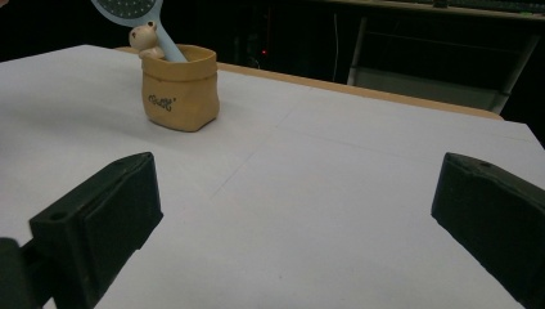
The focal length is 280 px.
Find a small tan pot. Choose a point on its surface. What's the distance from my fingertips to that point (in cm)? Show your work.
Where the fingertips would meet: at (294, 170), depth ≈ 11.2 cm
Small tan pot: at (180, 99), depth ≈ 28.4 cm
Ahead = object depth − fingertip depth = 28.4 − 11.2 = 17.2 cm
Right of the fingertips ≈ -10.2 cm
Down from the fingertips ≈ -6.2 cm
Straight-line distance = √(ahead² + right² + down²) = √(17.2² + (-10.2)² + (-6.2)²) = 20.9 cm
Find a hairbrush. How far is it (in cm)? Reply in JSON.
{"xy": [129, 13], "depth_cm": 27.7}
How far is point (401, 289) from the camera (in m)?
0.163
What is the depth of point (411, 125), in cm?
34.2
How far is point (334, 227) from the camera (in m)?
0.202
